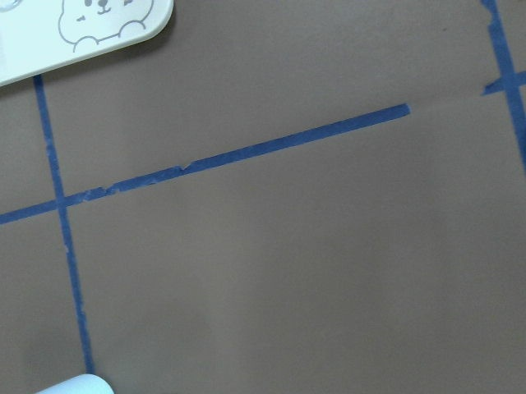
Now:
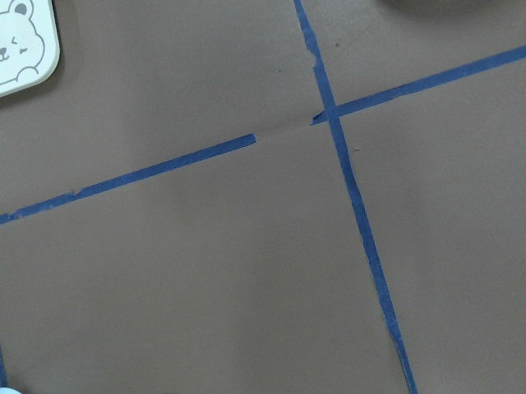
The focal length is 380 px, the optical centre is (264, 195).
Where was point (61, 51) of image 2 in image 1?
[174, 3]
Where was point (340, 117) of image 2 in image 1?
[520, 87]
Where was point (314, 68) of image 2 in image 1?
[489, 27]
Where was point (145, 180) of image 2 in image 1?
[270, 154]
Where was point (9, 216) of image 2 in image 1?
[105, 190]
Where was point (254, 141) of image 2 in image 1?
[407, 113]
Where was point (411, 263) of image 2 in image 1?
out of view
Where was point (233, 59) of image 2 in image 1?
[385, 15]
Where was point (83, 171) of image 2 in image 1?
[195, 141]
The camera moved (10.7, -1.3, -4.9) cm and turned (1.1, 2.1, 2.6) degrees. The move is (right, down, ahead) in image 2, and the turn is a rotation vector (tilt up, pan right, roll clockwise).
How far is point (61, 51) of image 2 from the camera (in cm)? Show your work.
Same point in image 1: (174, 3)
Lens distortion: small
Corrected for the turn = (174, 3) rotated by (-1.1, -2.1, -2.6) degrees = (152, 15)
Shift in x = 152 - 61 = 91 px
Pixels from centre = 152 - 264 = -112 px
Depth = (focal length · move right - pixels from centre · move ahead) / shift = (380 · 10.7 - (-112) · (-4.9)) / 91 = (4066 - 548.8) / 91 = 3517.2 / 91 = 38.7 cm
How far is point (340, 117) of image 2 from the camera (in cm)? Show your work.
Same point in image 1: (520, 87)
Lens distortion: small
Corrected for the turn = (520, 87) rotated by (-1.1, -2.1, -2.6) degrees = (494, 86)
Shift in x = 494 - 340 = 154 px
Pixels from centre = 494 - 264 = 230 px
Depth = (focal length · move right - pixels from centre · move ahead) / shift = (380 · 10.7 - 230 · (-4.9)) / 154 = (4066 - (-1127)) / 154 = 5193 / 154 = 33.7 cm
